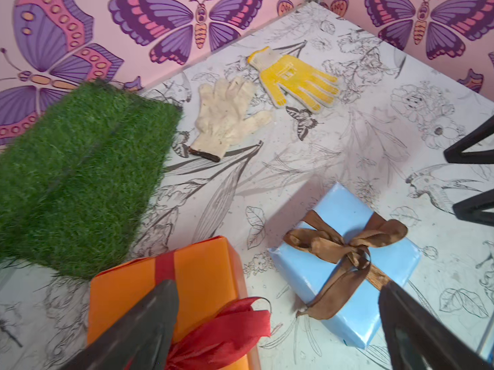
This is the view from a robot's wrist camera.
- Splitting the image down the middle, would the left piece hold less or more of the light blue gift box seen at 355,323 than the right piece?
- less
- From the wrist camera's view, if the gripper slides right, is it moving away from or toward the brown ribbon seen at 320,241?
- toward
